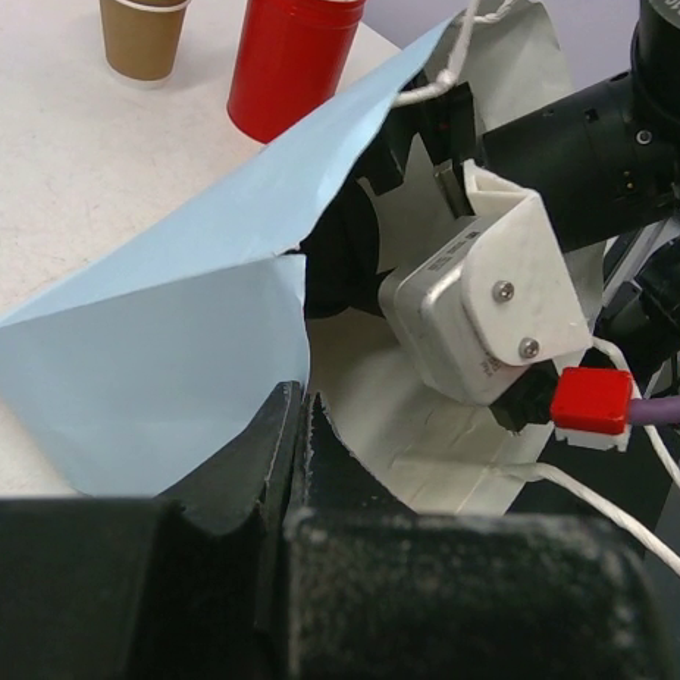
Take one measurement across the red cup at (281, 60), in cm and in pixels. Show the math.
Actual span ≈ 10.1 cm
Edge pixels: (238, 52), (341, 73)
Apparent span = √((341 − 238)² + (73 − 52)²) = 105 px
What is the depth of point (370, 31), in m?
0.798
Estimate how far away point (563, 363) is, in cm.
17.0
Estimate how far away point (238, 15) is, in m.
0.719
